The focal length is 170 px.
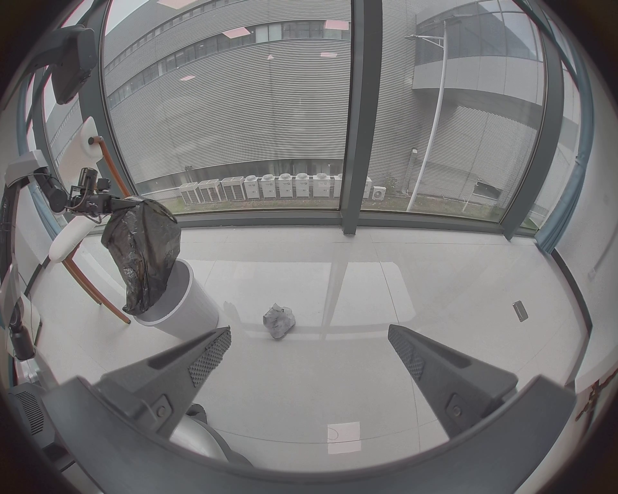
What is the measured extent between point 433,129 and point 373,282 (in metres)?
0.804

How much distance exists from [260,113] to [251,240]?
0.614 meters

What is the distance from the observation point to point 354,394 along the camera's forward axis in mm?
373

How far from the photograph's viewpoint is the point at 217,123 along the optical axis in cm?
62.2

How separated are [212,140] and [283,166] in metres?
0.391

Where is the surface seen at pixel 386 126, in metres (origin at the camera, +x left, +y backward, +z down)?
(-0.357, -0.621, -0.554)

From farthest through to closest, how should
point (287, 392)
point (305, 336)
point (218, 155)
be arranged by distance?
point (218, 155) → point (305, 336) → point (287, 392)

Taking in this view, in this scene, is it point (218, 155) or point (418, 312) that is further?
point (218, 155)

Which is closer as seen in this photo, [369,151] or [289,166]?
[369,151]

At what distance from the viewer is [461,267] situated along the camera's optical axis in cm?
67.2

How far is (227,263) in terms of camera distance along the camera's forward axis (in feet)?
2.414

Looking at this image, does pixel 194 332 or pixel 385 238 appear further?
pixel 385 238

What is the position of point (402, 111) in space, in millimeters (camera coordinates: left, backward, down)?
(-425, -561, -614)

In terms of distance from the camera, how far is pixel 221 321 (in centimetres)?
53.8

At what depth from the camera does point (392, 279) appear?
2.150 feet

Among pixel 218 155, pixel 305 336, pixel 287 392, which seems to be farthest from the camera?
pixel 218 155

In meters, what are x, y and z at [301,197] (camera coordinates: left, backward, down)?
(0.038, -0.902, -0.275)

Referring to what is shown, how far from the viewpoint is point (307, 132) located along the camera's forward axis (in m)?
0.676

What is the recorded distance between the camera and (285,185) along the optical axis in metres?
0.855

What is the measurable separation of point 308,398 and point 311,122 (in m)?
1.023

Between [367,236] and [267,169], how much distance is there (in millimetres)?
621

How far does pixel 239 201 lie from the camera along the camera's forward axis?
919mm

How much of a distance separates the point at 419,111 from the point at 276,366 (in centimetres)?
116.9
